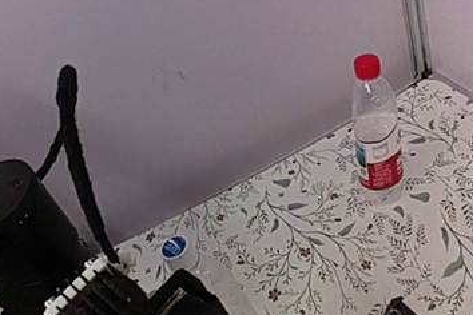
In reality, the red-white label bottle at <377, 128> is 59 mm wide.
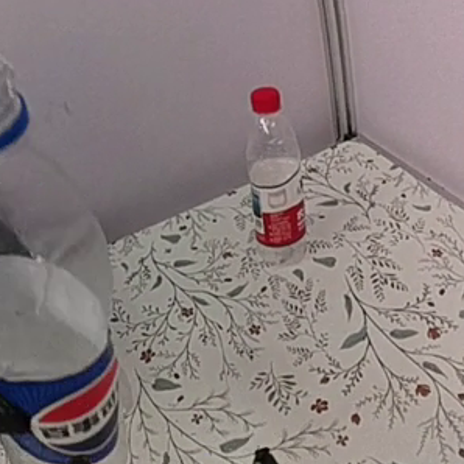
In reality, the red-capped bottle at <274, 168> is 62 mm wide.
